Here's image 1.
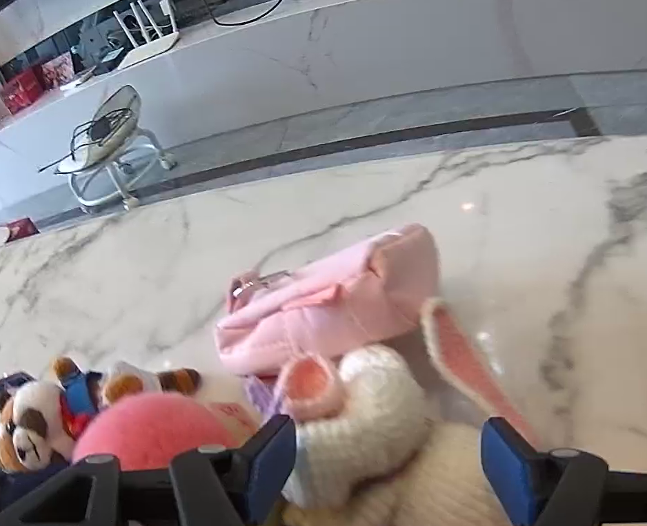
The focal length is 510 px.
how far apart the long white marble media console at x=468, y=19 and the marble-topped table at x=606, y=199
106.8 centimeters.
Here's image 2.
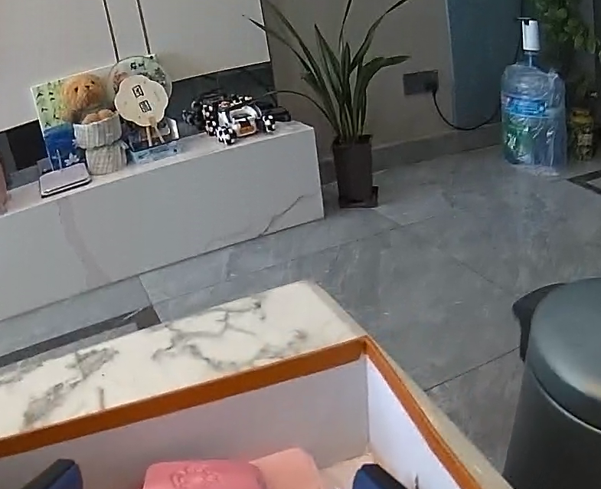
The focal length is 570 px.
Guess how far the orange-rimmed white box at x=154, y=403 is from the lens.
34.2 centimeters.
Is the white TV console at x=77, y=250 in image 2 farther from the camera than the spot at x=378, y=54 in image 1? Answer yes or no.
Yes.
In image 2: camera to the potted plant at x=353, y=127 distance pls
185.8 centimeters.
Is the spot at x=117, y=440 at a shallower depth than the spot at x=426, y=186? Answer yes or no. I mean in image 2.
Yes.
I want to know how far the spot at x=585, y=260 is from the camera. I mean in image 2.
148.5 centimeters.
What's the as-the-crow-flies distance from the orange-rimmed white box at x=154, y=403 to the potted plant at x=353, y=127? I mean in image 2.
161.4 centimeters.
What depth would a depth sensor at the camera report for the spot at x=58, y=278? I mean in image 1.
45.5 centimeters.
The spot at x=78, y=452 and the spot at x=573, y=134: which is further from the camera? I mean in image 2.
The spot at x=573, y=134.
